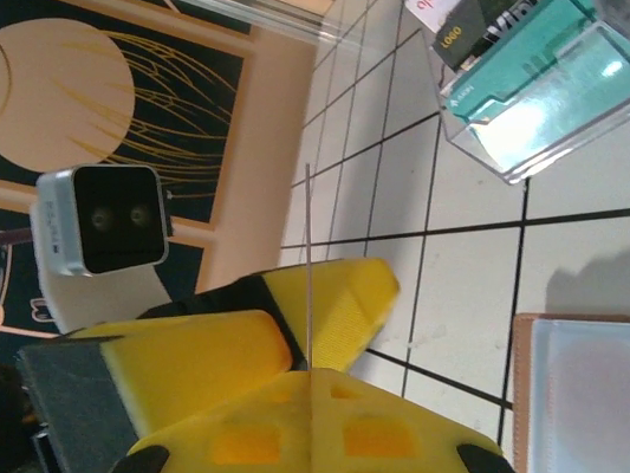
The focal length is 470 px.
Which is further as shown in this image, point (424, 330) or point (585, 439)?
point (424, 330)

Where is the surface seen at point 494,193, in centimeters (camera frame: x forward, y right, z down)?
(29.6, 11.3, -2.7)

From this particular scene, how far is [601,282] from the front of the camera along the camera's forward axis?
0.217 meters

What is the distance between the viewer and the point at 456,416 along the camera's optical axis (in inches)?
11.44

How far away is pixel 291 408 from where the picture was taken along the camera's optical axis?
74 millimetres

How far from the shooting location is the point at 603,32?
0.645ft

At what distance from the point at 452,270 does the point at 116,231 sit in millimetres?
225

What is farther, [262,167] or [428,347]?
[262,167]

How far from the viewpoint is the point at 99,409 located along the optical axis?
0.353ft

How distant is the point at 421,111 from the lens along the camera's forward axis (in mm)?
404

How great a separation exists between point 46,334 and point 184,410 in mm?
710

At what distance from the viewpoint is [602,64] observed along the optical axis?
0.206 meters

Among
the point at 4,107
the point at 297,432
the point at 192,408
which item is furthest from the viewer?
the point at 4,107

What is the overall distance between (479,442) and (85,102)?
2.683ft

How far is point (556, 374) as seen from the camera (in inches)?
8.53

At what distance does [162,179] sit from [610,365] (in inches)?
27.78

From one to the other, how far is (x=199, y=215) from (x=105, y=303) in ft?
2.015

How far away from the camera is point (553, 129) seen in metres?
0.240

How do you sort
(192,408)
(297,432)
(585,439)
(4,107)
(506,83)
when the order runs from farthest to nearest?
(4,107) → (506,83) → (585,439) → (192,408) → (297,432)

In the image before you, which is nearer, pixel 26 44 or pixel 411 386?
pixel 411 386

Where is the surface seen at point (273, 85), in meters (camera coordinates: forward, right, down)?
(0.841, -0.076, -0.275)

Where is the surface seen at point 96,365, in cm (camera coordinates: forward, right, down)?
(10.6, -5.0, 3.0)

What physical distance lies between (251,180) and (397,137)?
0.424 metres
